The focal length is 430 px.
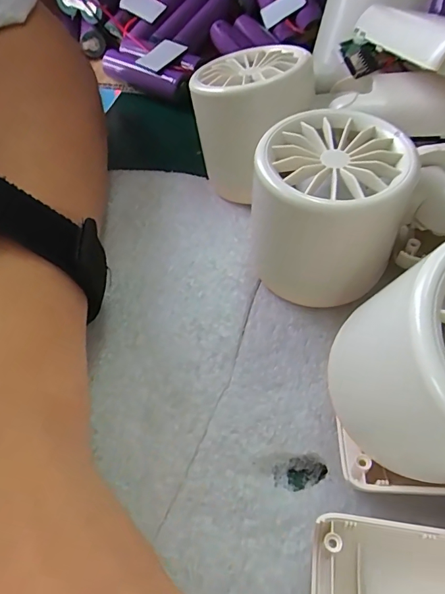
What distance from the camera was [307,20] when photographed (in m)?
0.292

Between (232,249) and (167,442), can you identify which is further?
(232,249)

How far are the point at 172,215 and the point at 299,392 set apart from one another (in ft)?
0.358

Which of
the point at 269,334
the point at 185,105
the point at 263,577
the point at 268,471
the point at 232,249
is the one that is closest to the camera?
the point at 263,577

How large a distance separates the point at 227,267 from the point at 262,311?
2.7 cm

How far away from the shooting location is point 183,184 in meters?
0.231

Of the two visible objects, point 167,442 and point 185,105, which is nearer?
point 167,442

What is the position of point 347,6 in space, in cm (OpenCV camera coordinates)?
(7.2, -16.7, 25.0)

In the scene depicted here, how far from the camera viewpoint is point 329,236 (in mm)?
143

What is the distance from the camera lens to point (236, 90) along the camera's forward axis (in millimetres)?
173

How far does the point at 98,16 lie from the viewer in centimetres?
30.1

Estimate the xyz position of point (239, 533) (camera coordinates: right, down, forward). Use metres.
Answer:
(0.005, 0.072, 0.131)

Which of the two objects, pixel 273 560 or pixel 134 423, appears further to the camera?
pixel 134 423

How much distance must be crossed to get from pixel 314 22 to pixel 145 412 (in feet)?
0.903

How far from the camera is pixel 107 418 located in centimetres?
15.3

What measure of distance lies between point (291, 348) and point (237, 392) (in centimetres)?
2.7

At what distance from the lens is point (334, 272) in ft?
0.521

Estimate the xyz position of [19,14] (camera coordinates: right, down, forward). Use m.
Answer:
(-0.091, -0.126, 0.193)

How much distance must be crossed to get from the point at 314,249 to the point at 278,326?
1.40 inches

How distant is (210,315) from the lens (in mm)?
174

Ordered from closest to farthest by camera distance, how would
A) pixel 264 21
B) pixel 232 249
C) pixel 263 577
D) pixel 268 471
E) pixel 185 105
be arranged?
pixel 263 577 < pixel 268 471 < pixel 232 249 < pixel 185 105 < pixel 264 21

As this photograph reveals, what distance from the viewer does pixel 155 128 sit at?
30.4 centimetres
